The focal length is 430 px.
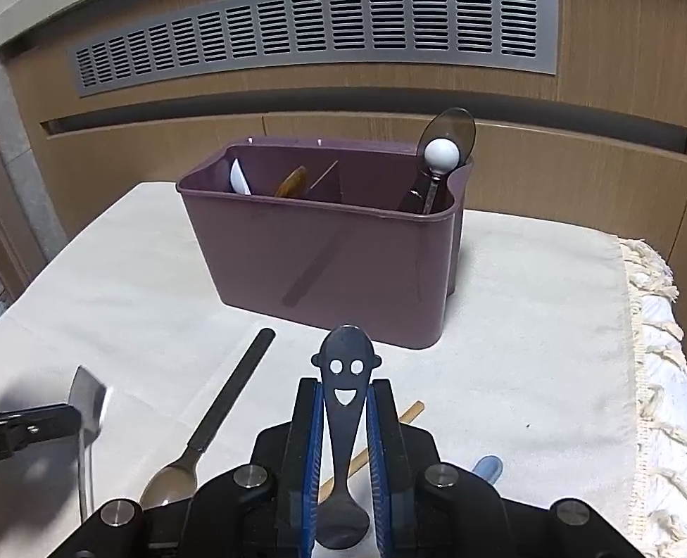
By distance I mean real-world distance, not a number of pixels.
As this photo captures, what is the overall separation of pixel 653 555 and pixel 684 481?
0.05 m

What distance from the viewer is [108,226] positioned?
0.47 m

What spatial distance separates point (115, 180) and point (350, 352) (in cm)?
58.9

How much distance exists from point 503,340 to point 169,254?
31.6 centimetres

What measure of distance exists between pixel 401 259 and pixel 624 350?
0.17 meters

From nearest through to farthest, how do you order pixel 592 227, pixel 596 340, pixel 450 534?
pixel 450 534 < pixel 596 340 < pixel 592 227

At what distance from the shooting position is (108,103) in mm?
488

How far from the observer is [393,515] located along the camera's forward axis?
0.238ft

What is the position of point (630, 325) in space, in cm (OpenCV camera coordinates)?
(21.1, 3.4, 26.7)

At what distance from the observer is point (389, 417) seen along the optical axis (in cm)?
10.2

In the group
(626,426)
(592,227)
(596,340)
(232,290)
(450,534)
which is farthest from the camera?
(592,227)

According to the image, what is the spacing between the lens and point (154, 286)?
14.49 inches

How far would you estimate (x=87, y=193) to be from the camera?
622 mm

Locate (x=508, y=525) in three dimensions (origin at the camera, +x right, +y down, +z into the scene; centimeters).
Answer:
(2.9, 4.3, 6.3)

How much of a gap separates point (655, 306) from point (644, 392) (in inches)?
3.67

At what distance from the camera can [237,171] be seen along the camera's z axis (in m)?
0.32

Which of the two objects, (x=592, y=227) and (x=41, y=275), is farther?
(x=41, y=275)

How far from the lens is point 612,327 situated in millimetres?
270

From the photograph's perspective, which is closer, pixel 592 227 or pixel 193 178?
pixel 193 178

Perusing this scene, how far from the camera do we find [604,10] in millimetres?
255

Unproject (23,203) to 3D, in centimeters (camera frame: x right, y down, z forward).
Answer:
(-57.4, -13.6, 61.5)

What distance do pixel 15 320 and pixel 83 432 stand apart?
19.8cm

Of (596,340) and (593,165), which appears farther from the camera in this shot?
(593,165)
